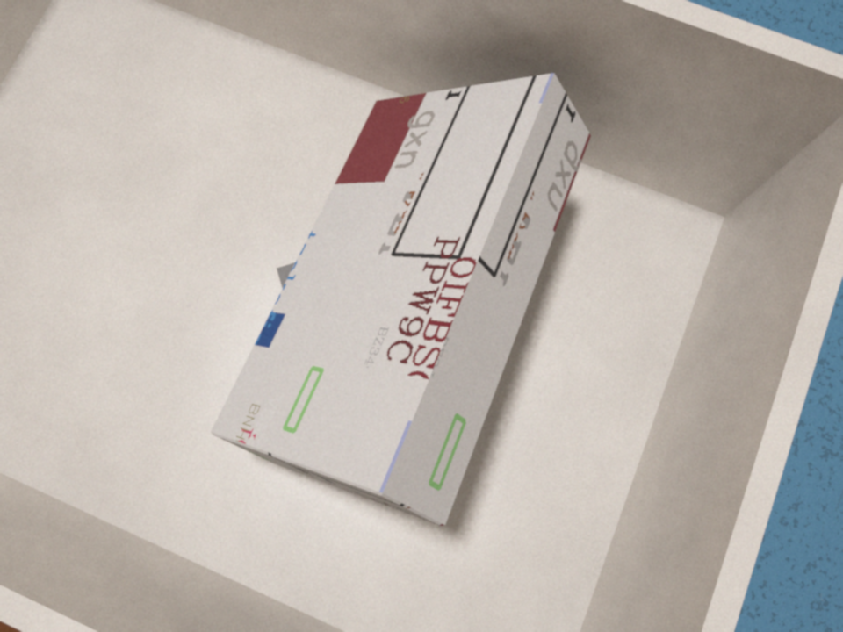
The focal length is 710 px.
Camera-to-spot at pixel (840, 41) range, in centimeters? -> 36.7 cm
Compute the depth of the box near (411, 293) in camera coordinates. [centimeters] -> 24.4 cm
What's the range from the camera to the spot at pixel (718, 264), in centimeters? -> 32.0 cm
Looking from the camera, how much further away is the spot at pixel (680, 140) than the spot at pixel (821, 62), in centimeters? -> 6.7 cm
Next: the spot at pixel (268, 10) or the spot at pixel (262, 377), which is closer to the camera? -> The spot at pixel (262, 377)
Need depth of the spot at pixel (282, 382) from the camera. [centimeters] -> 26.0 cm
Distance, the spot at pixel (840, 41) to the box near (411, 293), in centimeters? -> 28.8 cm
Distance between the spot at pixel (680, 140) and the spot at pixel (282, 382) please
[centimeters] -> 19.3 cm
